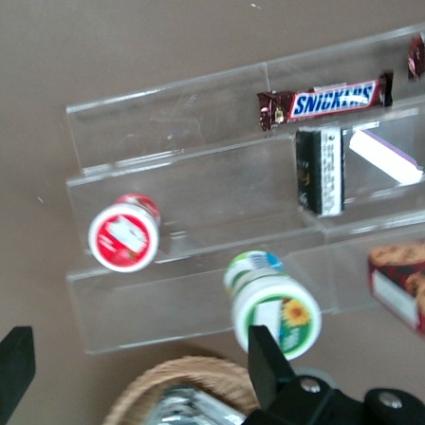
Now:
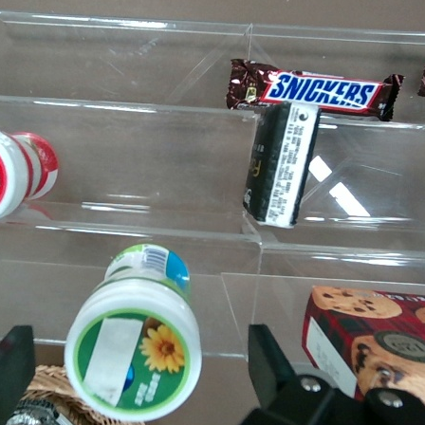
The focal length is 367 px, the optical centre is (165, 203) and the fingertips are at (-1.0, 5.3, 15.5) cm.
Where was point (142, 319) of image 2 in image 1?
[278, 299]
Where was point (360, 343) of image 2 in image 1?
[412, 280]
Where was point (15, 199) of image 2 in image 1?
[157, 246]
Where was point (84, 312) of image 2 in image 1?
[243, 305]
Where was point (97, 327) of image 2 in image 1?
[252, 311]
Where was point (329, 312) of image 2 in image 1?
[384, 267]
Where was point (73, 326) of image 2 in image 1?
[237, 314]
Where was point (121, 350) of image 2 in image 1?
[271, 320]
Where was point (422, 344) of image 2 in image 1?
out of view
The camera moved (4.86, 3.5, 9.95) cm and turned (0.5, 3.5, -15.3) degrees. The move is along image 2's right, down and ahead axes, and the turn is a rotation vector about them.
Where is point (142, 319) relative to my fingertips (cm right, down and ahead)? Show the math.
Same point in image 1: (278, 299)
Lens distortion: small
Without the rotation = (278, 299) rotated by (-0.5, -3.5, 15.3) degrees = (225, 324)
Parallax in x = 225 - 142 = 83 px
Pixels from centre = 225 - 165 = 60 px
Depth = (focal length * move right - pixels from centre * move ahead) / parallax = (367 * 4.86 - 60 * 9.95) / 83 = (1783.62 - 597) / 83 = 1186.62 / 83 = 14.3 cm
Right of the camera = (x - centre x) * depth / focal length = (142 - 165) * 14.3 / 367 = -0.9 cm
Down from the camera = (y - centre y) * depth / focal length = (319 - 203) * 14.3 / 367 = 4.5 cm
Offset = (right, down, depth) - fingertips = (-0.9, 4.5, 14.3) - (-1.0, 5.3, 15.5) = (0.1, -0.8, -1.2) cm
Is that point where the fingertips would close? yes
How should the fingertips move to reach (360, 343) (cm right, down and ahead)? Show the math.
Same point in image 1: (412, 280)
Lens distortion: small
Without the rotation = (412, 280) rotated by (-0.5, -3.5, 15.3) degrees = (353, 338)
Parallax in x = 353 - 360 = -7 px, too small to triangulate
Estimated depth ~ 16.4 cm
Right of the camera ~ 8.8 cm
Down from the camera ~ 6.4 cm
Offset = (right, down, depth) - fingertips = (8.8, 6.4, 16.4) - (-1.0, 5.3, 15.5) = (9.8, 1.1, 0.9) cm
Is that point where the fingertips would close? no
